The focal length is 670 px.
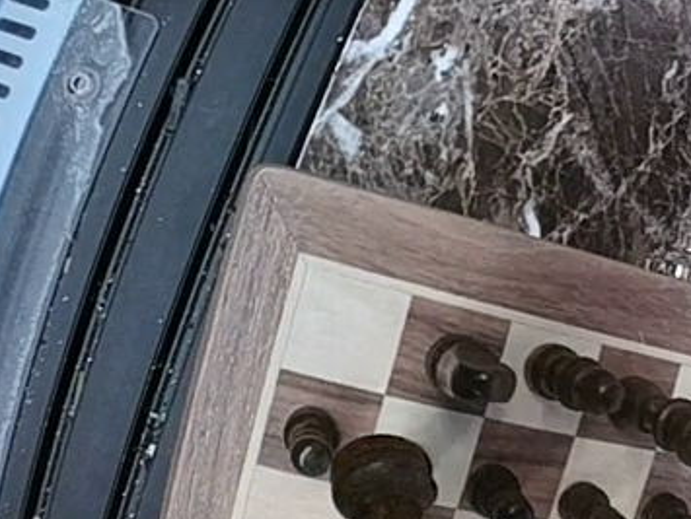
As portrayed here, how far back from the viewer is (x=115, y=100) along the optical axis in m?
0.203

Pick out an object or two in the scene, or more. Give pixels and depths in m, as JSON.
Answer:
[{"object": "board", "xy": [242, 348], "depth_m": 0.185}]

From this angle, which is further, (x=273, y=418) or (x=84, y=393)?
(x=84, y=393)

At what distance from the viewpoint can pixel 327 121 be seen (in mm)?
210

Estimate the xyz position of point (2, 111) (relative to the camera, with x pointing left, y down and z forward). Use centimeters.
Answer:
(11.6, -4.8, 20.1)

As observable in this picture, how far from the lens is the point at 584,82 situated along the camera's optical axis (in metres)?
0.214

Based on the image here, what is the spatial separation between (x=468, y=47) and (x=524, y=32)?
0.021 metres

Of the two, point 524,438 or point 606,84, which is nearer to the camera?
point 524,438

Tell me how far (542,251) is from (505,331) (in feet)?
0.085

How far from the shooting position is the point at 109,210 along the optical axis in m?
0.206

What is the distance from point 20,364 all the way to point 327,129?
12.8cm

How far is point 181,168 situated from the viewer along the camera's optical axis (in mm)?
208

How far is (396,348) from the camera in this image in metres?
0.188

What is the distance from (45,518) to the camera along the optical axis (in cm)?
20.8

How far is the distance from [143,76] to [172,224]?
0.049m

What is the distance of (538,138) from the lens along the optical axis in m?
0.214

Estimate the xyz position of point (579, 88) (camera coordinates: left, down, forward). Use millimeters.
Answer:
(-80, -59, 214)
